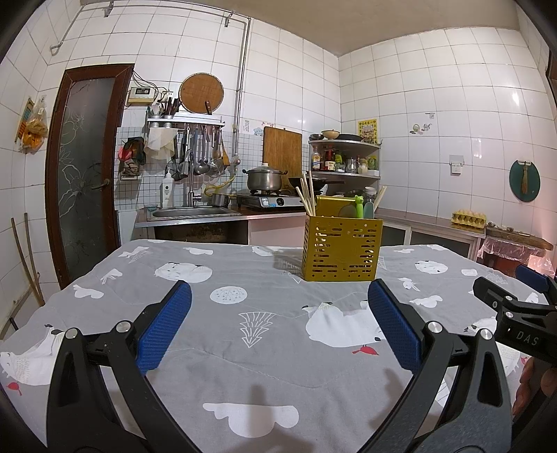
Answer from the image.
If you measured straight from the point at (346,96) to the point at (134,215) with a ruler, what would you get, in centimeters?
Roughly 256.2 centimeters.
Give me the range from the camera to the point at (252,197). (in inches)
54.3 inches or so.
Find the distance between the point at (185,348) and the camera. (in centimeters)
I'd estimate 20.0 centimeters.
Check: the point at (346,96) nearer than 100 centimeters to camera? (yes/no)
No.
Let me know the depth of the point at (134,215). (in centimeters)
129.7 centimeters.
